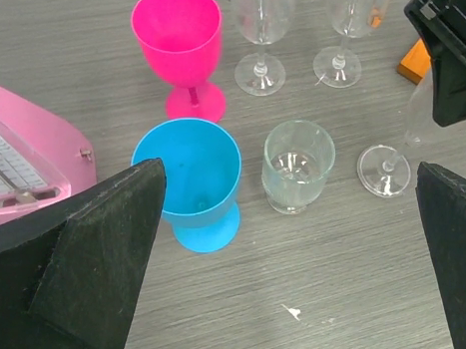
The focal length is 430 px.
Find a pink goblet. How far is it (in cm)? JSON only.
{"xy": [175, 20], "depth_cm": 45.2}
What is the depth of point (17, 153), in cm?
36.0
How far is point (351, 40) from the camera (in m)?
0.63
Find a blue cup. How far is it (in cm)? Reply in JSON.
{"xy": [196, 148], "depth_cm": 38.6}
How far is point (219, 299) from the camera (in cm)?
44.2
